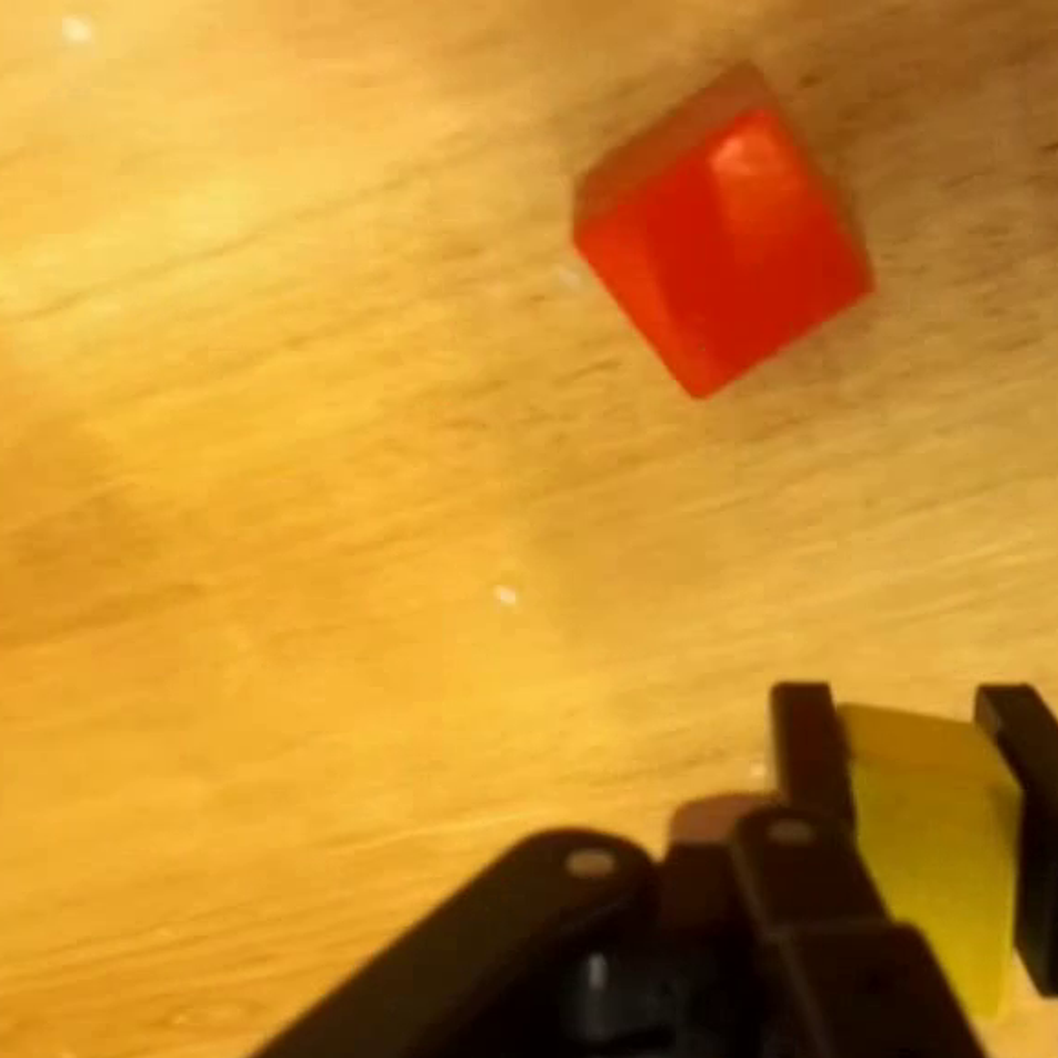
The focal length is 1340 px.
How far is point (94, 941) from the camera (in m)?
0.355
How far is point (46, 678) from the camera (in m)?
0.302
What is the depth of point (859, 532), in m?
0.283
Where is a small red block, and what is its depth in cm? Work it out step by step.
Position in the image: (720, 249)
Opposite edges: (617, 300), (815, 172)
Size in the image = sqrt((815 - 617)^2 + (300 - 172)^2) = 236 px
Real size: about 3.7 cm
Distance = focal length * real size / size in the image = 1340 * 3.7 / 236 = 21.0 cm
